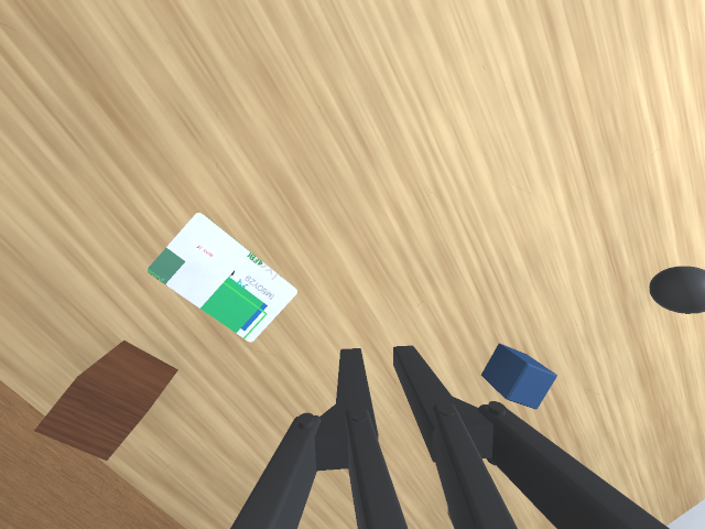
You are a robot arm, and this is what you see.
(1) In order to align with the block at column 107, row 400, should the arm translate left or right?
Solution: Left, no doubt.
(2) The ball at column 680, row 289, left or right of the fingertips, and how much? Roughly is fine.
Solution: Close to 27 cm right.
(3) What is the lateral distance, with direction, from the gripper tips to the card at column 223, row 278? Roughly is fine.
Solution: Probably 10 cm left.
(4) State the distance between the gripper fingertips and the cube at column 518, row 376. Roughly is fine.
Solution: 16 cm away.
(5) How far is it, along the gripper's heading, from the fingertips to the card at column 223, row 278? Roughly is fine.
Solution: Roughly 7 cm.
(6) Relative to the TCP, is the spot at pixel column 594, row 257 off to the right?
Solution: yes
